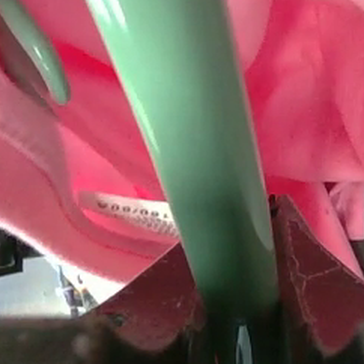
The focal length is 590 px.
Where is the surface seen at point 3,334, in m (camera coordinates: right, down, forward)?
(-0.010, 0.009, 0.036)

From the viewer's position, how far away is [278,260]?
10.3cm

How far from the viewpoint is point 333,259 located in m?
0.100

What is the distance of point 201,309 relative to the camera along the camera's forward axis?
8.6 centimetres

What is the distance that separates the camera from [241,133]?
71mm

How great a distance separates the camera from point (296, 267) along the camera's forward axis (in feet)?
0.321

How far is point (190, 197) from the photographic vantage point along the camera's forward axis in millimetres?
75

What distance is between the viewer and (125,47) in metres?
0.062

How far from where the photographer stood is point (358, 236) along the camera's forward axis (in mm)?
311

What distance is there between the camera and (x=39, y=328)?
0.036 m

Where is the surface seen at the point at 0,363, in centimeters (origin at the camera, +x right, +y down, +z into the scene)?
(-1.0, 1.0, 3.5)
